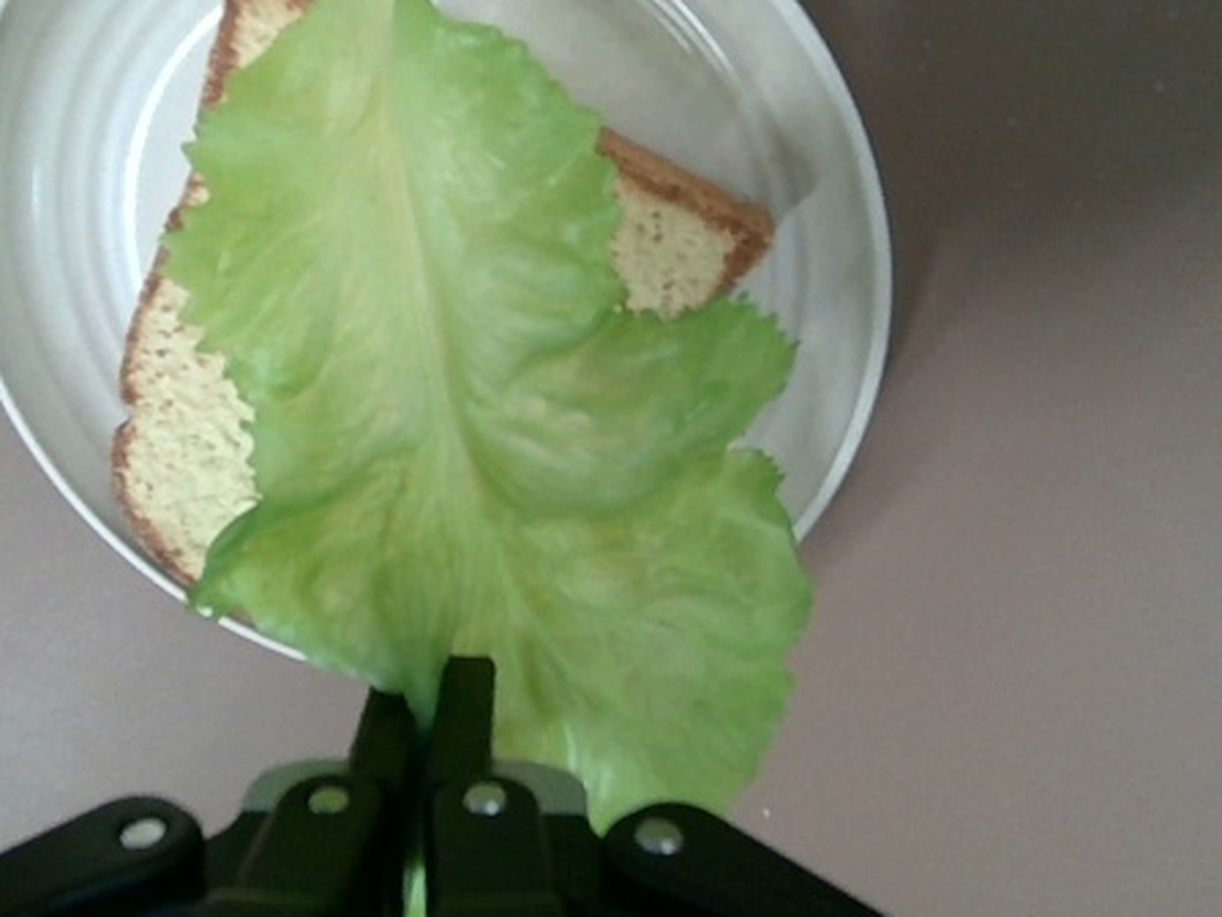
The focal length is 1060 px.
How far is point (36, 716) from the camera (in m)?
0.33
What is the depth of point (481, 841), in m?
0.11
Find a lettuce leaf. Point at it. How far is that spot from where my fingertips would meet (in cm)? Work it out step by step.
Where the fingertips would meet: at (438, 722), depth ≈ 16.4 cm
Lettuce leaf: at (497, 468), depth ≈ 14.5 cm
Ahead = object depth - fingertip depth = 14.5 - 16.4 = -1.9 cm
Right of the fingertips ≈ 0.9 cm
Down from the fingertips ≈ -4.2 cm
Distance = √(ahead² + right² + down²) = √((-1.9)² + 0.9² + (-4.2)²) = 4.7 cm
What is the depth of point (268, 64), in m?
0.14
